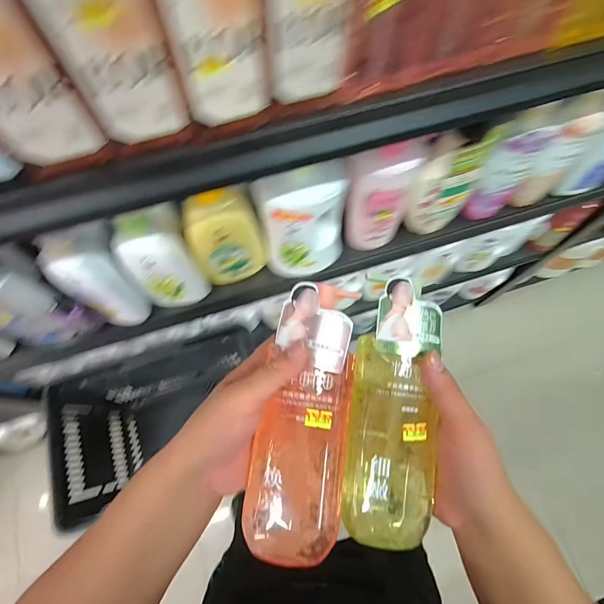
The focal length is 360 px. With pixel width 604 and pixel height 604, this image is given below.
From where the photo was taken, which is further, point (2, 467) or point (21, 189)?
point (2, 467)

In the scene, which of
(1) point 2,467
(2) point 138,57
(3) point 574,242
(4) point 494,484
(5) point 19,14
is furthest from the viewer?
(1) point 2,467

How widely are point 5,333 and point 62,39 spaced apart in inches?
20.36

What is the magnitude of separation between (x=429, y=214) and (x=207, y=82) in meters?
0.470

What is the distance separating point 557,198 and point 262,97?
70.0cm

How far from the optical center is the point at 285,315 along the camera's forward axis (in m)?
0.301

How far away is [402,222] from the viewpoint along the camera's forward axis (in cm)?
64.7

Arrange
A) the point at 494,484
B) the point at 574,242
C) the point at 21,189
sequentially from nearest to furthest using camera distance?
1. the point at 494,484
2. the point at 21,189
3. the point at 574,242

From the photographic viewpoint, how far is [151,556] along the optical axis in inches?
10.61

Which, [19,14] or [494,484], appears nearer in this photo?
[19,14]

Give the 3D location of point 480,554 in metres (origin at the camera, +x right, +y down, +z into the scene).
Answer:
(0.138, 0.195, 0.275)

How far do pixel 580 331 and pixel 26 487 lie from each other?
2.789 metres

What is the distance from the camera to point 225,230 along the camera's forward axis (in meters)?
0.508

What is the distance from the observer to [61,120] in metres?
0.264

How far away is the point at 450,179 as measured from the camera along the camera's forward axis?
55.3 cm

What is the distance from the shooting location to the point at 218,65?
0.263 meters

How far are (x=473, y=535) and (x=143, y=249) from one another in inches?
18.86

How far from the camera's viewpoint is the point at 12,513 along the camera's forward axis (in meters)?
1.478

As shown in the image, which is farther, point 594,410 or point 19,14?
point 594,410

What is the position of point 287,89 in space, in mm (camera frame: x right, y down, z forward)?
(-12, -180, 302)

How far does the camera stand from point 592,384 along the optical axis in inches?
73.45

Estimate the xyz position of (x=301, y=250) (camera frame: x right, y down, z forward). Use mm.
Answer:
(0, -82, 569)

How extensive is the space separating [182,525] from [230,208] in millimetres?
370
